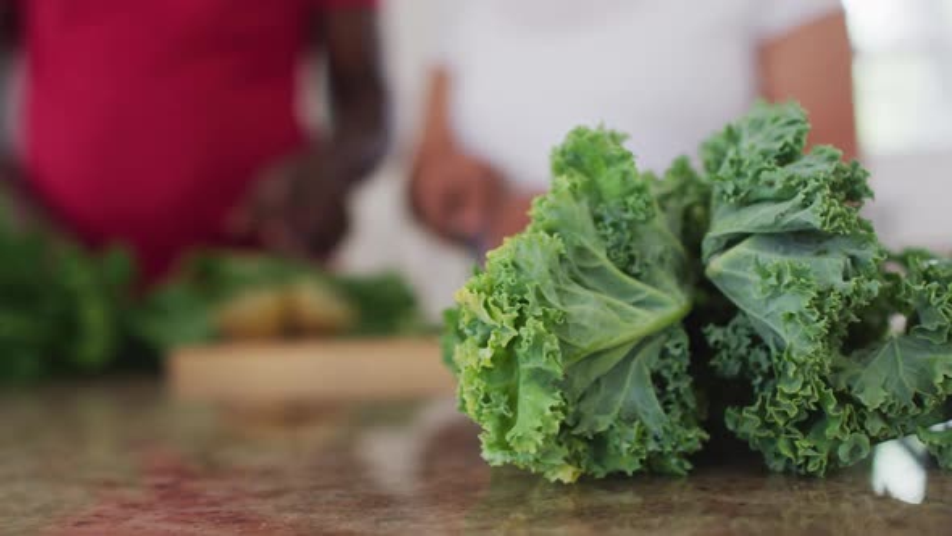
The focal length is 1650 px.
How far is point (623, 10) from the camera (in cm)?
131.2
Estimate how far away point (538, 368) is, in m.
1.011
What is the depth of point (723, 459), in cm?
109.7
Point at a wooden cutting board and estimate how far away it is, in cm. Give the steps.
Pixel: (310, 370)
Endpoints: (168, 373), (446, 370)
Size in pixels = sqrt((446 - 168)^2 + (373 - 370)^2) = 278 px
Actual size ≈ 28.4 cm
Distance = focal length * actual size / size in pixels = 1650 * 28.4 / 278 = 168.6 cm
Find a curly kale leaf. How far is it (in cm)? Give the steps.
Pixel: (788, 286)
Endpoints: (775, 105), (804, 470)
Size in pixels = sqrt((804 - 775)^2 + (470 - 105)^2) = 366 px
Actual size ≈ 22.9 cm
Distance = focal length * actual size / size in pixels = 1650 * 22.9 / 366 = 103.2 cm
